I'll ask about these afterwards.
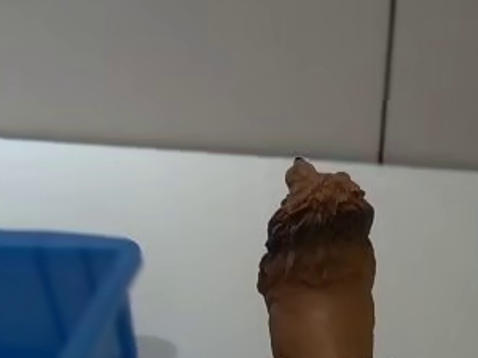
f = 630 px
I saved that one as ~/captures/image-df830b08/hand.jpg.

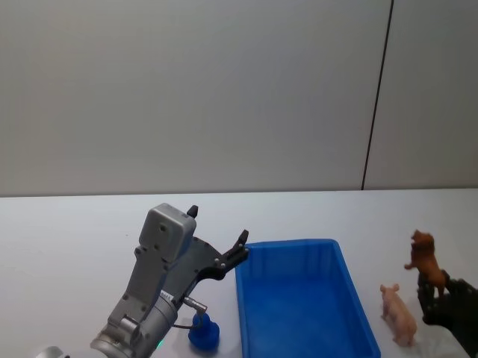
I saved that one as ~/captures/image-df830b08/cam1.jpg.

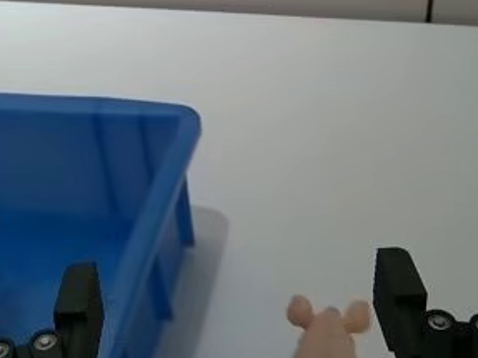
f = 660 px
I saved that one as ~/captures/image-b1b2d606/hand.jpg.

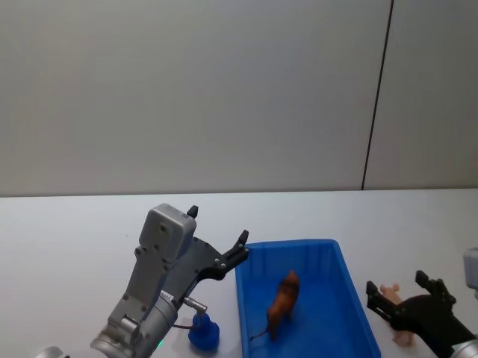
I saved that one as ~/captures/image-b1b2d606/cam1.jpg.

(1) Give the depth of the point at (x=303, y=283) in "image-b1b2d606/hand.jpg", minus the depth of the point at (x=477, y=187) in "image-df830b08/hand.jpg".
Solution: -16.7 centimeters
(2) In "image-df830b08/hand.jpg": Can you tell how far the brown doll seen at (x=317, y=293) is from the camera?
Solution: 16.3 centimeters
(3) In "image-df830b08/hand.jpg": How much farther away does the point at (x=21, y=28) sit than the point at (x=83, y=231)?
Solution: 9.5 centimeters
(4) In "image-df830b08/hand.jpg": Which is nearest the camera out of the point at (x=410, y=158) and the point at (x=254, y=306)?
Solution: the point at (x=254, y=306)
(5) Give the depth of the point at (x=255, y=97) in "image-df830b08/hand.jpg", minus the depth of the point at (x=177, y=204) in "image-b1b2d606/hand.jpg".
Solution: 21.8 centimeters
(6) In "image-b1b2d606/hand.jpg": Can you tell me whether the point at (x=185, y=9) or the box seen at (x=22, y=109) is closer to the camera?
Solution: the box seen at (x=22, y=109)
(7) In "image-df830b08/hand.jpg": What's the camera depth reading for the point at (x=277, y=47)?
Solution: 51.2 centimeters
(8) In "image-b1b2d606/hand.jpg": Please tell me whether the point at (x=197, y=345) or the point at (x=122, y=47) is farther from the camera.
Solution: the point at (x=122, y=47)
